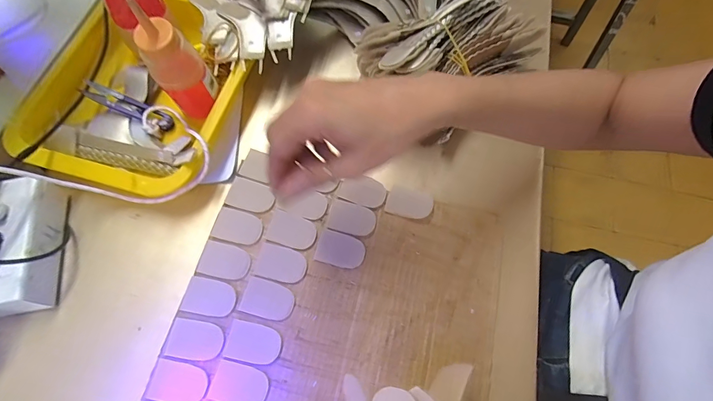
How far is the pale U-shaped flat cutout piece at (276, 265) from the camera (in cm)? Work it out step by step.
Opposite edges: (256, 257), (306, 271)
Real size: about 5.0 cm
Apparent size = sqrt((306 - 256)^2 + (271 - 257)^2) = 52 px
Focal length: about 370 px
Depth = focal length * real size / apparent size = 370 * 5.0 / 52 = 35.6 cm
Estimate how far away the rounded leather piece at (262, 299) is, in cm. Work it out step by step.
Opposite edges: (243, 292), (293, 308)
Real size: about 4.8 cm
Apparent size = sqrt((293 - 243)^2 + (308 - 292)^2) = 52 px
Depth = focal length * real size / apparent size = 370 * 4.8 / 52 = 34.2 cm
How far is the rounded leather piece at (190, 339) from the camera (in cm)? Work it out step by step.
Opposite edges: (168, 335), (223, 346)
Real size: about 5.0 cm
Apparent size = sqrt((223 - 168)^2 + (346 - 335)^2) = 56 px
Depth = focal length * real size / apparent size = 370 * 5.0 / 56 = 33.0 cm
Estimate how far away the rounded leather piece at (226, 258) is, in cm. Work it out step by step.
Opposite edges: (201, 255), (249, 267)
Real size: about 4.8 cm
Apparent size = sqrt((249 - 201)^2 + (267 - 255)^2) = 49 px
Depth = focal length * real size / apparent size = 370 * 4.8 / 49 = 36.2 cm
